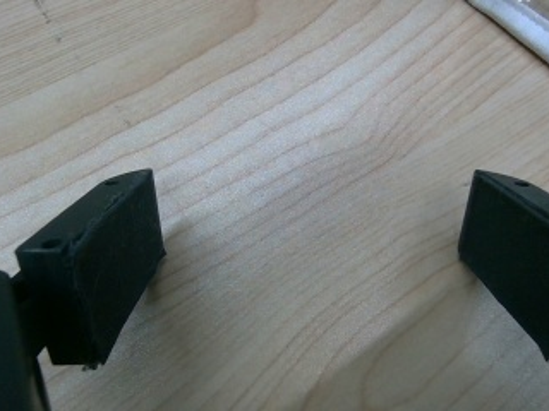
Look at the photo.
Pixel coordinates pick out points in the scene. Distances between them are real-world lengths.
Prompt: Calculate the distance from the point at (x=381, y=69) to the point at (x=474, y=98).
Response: Estimated: 3.1 cm.

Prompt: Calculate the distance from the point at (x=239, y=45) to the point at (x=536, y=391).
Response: Estimated: 12.9 cm.

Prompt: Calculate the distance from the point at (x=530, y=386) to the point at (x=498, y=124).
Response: Estimated: 7.4 cm.

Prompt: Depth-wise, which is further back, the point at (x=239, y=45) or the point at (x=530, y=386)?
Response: The point at (x=239, y=45) is further.

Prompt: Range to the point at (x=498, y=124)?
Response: It's 11.3 cm away.

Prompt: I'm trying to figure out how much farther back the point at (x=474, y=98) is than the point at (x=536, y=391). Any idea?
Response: 3.3 cm behind.

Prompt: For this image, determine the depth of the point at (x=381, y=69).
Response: 12.2 cm, roughly.

